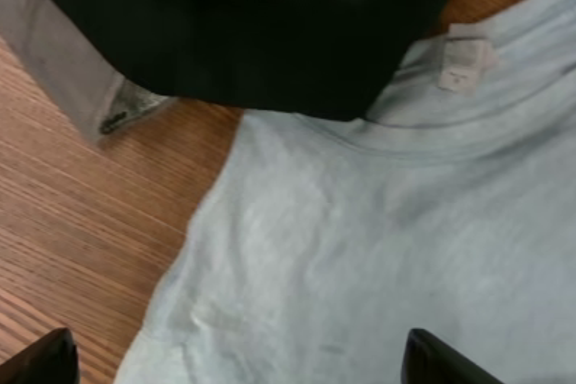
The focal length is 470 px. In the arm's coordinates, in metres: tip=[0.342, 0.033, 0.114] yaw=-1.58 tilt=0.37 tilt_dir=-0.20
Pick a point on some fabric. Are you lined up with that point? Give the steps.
Fabric: at (103, 103)
Going straight down, the gripper lands at: (221, 234)
Error right in the image ≈ -0.042 m
Error up in the image ≈ 0.056 m
Image right, in the arm's axes = (cos(yaw), sin(yaw)) = (cos(-1.58), sin(-1.58)) = (-0.009, -1.000)
Image up, in the arm's axes = (-sin(yaw), cos(yaw)) = (1.000, -0.009)
Move = error right × image right + error up × image up = -0.042 × (-0.009, -1.000) + 0.056 × (1.000, -0.009) = (0.056, 0.041) m
Goal = tip + move = (0.342, 0.033) + (0.056, 0.041) = (0.398, 0.074) m
Distance to move = √(0.056² + 0.041²) = 0.069 m
Lined up (within 0.02 m)? 0.069 ≥ 0.02, so no
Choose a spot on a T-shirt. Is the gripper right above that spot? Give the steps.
T-shirt: at (483, 216)
Going straight down, the gripper lands at: (221, 234)
Error right in the image ≈ 0.130 m
Error up in the image ≈ 0.008 m
Image right, in the arm's axes = (cos(yaw), sin(yaw)) = (cos(-1.58), sin(-1.58)) = (-0.009, -1.000)
Image up, in the arm's axes = (-sin(yaw), cos(yaw)) = (1.000, -0.009)
Move = error right × image right + error up × image up = 0.130 × (-0.009, -1.000) + 0.008 × (1.000, -0.009) = (0.007, -0.130) m
Goal = tip + move = (0.342, 0.033) + (0.007, -0.130) = (0.349, -0.097) m
Distance to move = √(0.007² + (-0.130)²) = 0.130 m
Lined up (within 0.02 m)? 0.130 ≥ 0.02, so no
